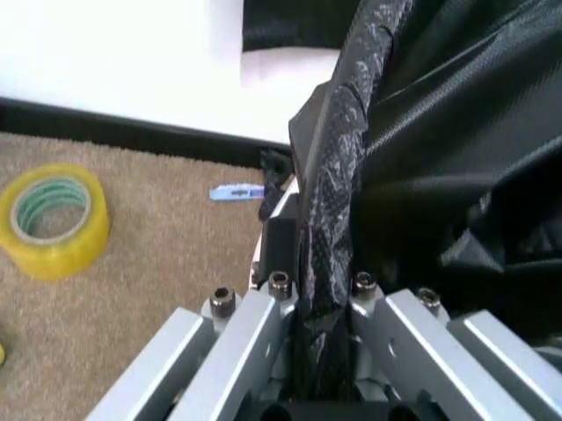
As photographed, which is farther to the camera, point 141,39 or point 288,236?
point 141,39

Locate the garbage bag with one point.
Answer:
(331, 201)

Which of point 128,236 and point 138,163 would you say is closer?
point 128,236

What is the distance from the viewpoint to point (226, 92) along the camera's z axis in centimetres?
46.1

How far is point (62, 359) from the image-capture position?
337 mm

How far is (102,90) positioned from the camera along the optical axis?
429 mm

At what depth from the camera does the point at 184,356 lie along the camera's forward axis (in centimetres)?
7.3

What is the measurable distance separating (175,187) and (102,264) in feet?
0.477

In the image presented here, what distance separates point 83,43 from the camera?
383 mm

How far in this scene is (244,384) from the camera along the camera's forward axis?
0.067 meters

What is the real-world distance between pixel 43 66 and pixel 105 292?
0.254m

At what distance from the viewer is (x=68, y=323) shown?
355mm

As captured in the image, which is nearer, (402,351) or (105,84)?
(402,351)

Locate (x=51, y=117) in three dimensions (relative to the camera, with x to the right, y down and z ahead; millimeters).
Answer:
(-360, -110, 442)

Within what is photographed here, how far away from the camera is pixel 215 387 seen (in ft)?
0.200

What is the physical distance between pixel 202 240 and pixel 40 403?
0.240 meters

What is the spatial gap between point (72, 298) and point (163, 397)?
0.394 meters

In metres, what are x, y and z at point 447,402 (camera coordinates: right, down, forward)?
(0.036, 0.031, 0.061)
